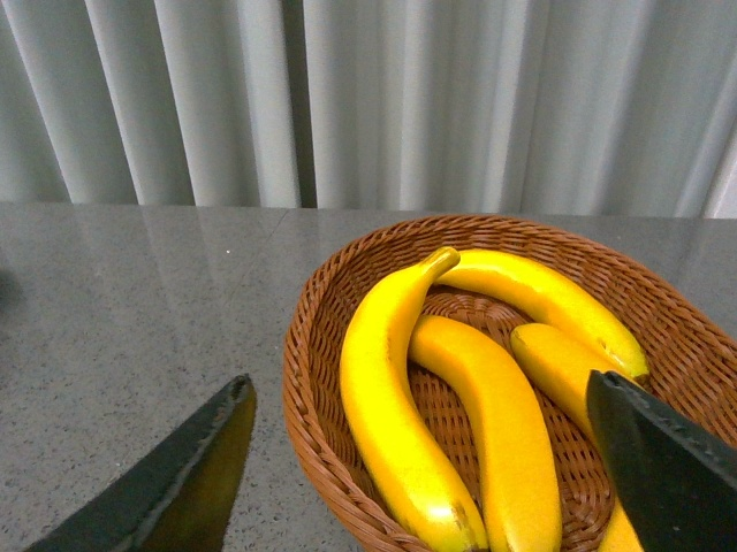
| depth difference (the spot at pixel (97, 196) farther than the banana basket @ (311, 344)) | 38 centimetres. |
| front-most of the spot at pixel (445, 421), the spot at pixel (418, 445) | The spot at pixel (418, 445). |
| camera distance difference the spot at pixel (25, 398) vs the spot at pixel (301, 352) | 5 centimetres. |
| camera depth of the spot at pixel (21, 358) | 36 centimetres. |
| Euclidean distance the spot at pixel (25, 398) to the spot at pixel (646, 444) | 38 centimetres. |
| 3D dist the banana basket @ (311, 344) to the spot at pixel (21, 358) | 25 centimetres. |
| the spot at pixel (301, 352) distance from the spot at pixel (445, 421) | 10 centimetres. |
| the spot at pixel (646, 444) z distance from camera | 8 centimetres. |
